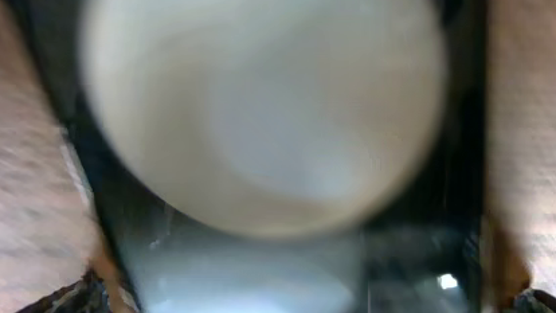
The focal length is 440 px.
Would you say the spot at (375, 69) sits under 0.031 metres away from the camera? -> no
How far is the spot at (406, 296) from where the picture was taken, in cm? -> around 9.3 centimetres
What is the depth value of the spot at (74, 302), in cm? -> around 8.6 centimetres
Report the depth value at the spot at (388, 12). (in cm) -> around 7.0 centimetres
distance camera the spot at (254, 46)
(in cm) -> around 7.4 centimetres
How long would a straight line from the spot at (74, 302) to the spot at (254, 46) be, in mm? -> around 59 millimetres
